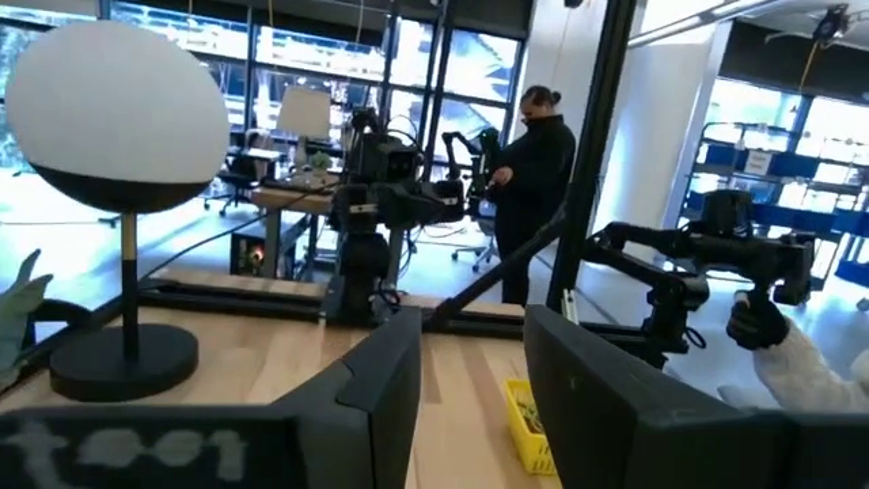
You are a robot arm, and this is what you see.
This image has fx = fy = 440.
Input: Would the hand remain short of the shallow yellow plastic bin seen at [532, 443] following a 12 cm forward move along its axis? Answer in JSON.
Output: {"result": true}
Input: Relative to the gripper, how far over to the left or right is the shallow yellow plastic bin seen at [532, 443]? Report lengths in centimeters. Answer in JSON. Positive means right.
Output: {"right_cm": 8.9}
